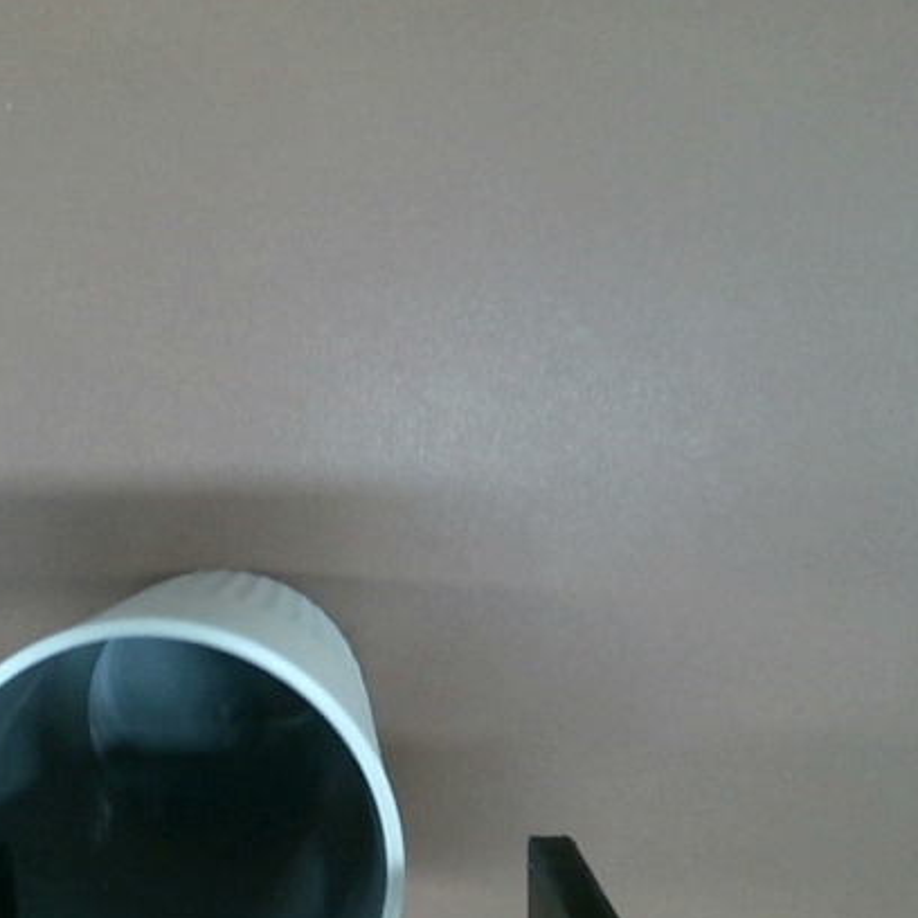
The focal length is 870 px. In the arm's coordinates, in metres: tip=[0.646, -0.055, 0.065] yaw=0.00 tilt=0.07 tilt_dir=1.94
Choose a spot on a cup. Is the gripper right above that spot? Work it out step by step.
Cup: at (172, 761)
Spot straight below the gripper: (290, 763)
Gap right in the image ≈ -0.030 m
Gap up in the image ≈ 0.001 m
Image right, in the arm's axes = (cos(yaw), sin(yaw)) = (cos(0.00), sin(0.00)) = (1.000, 0.000)
Image up, in the arm's axes = (-sin(yaw), cos(yaw)) = (0.000, 1.000)
Move = gap right × image right + gap up × image up = -0.030 × (1.000, 0.000) + 0.001 × (0.000, 1.000) = (-0.030, 0.001) m
Target = tip + move = (0.646, -0.055) + (-0.030, 0.001) = (0.616, -0.054) m
Distance to move = √((-0.030)² + 0.001²) = 0.030 m
Lined up (within 0.02 m)? 0.030 ≥ 0.02, so no
